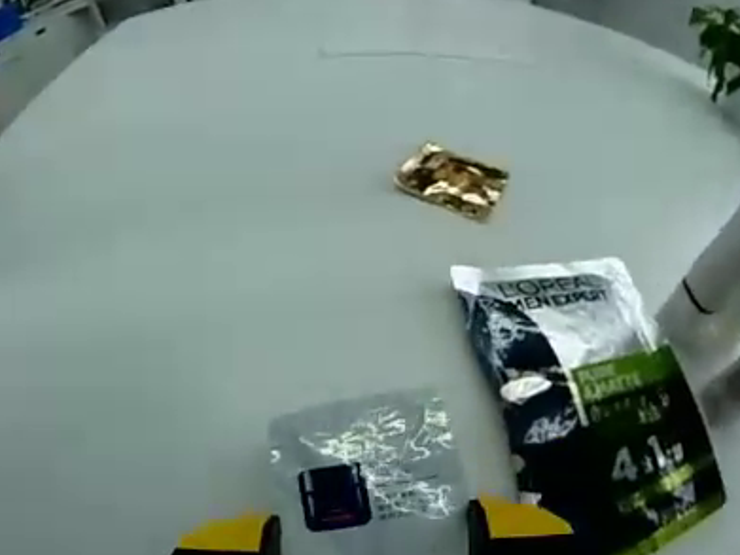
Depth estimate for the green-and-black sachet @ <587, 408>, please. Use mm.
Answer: I'd say 152 millimeters.
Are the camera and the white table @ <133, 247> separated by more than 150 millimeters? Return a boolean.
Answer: True
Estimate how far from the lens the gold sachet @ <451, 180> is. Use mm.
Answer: Depth: 251 millimeters.
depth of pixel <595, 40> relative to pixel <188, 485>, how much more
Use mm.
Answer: It's 553 millimeters deeper.
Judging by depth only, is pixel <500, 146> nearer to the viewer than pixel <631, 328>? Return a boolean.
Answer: False
